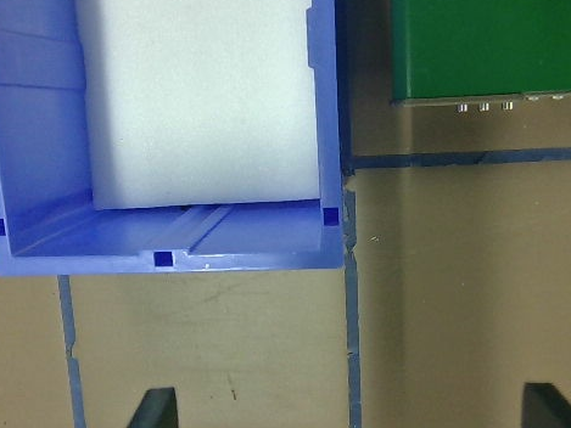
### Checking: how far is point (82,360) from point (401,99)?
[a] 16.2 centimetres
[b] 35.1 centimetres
b

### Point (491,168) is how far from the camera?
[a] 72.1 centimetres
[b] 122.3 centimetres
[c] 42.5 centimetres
c

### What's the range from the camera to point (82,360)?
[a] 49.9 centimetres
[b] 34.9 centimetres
a

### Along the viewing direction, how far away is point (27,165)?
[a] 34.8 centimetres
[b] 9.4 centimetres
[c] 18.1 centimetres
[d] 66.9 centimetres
a

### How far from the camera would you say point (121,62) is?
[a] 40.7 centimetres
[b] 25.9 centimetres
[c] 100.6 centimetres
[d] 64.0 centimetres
a

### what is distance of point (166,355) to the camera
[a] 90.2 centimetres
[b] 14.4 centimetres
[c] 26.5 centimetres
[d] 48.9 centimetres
d

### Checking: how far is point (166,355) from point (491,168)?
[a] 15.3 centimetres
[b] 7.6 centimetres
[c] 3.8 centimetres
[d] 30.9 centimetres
d

